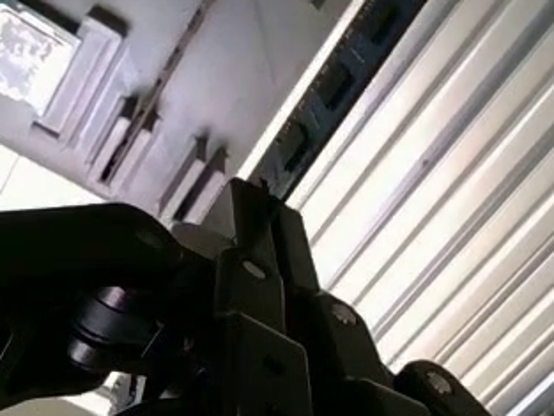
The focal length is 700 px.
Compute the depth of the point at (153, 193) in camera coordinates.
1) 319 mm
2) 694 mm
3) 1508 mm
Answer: 1
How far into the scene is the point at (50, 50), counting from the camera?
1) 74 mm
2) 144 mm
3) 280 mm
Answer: 3
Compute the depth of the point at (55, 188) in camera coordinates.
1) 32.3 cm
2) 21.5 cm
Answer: 1
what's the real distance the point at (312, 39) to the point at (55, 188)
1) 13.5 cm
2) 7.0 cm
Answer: 1
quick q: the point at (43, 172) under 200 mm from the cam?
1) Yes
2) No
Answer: 2
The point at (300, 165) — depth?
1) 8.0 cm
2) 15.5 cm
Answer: 2
